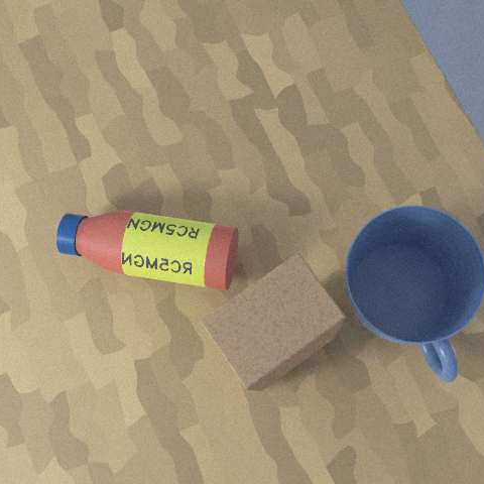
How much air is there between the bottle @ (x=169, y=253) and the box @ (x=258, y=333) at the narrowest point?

28 mm

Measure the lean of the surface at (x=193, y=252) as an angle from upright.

79°

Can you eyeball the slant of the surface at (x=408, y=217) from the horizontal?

85°

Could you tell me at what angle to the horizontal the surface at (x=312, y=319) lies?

0°

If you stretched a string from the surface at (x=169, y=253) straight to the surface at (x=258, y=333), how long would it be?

128 mm

